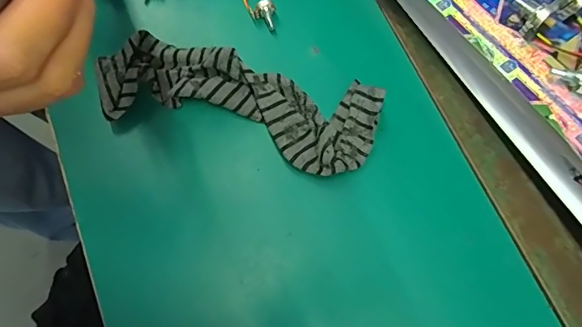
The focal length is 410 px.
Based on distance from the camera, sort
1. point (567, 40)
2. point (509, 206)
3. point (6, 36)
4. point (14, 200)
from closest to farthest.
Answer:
point (6, 36)
point (567, 40)
point (509, 206)
point (14, 200)

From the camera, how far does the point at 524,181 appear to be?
1.070 ft

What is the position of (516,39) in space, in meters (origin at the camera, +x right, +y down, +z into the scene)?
(0.157, -0.086, 0.292)

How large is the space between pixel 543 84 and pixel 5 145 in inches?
24.97

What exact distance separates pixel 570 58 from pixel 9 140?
25.27 inches

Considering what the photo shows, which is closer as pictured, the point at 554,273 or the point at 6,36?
the point at 6,36

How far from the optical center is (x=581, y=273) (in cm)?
30.5

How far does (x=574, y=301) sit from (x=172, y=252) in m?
0.322

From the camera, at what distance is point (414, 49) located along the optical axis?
36.5cm

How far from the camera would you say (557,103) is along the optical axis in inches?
10.80

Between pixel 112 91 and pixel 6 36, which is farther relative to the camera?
pixel 112 91

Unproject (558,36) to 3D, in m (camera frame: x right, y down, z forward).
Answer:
(0.183, -0.087, 0.289)

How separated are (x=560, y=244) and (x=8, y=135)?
25.26 inches

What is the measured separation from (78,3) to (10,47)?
32mm

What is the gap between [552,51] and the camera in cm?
28.5

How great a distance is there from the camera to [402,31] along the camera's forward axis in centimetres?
37.1

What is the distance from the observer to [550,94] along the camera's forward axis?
0.277m

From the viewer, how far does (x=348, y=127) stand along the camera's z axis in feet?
1.082

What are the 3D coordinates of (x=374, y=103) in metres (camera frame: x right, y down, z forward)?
(0.065, -0.047, 0.324)

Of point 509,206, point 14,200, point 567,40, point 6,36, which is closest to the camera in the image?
point 6,36

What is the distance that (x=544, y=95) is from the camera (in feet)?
0.906

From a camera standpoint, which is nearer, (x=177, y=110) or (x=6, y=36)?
(x=6, y=36)
